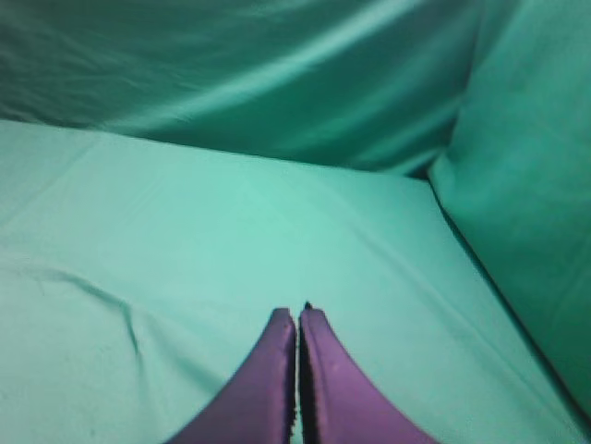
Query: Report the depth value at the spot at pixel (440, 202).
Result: around 0.647 m
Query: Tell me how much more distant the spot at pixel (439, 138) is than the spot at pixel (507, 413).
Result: around 0.373 m
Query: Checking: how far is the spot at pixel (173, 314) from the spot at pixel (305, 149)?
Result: around 0.400 m
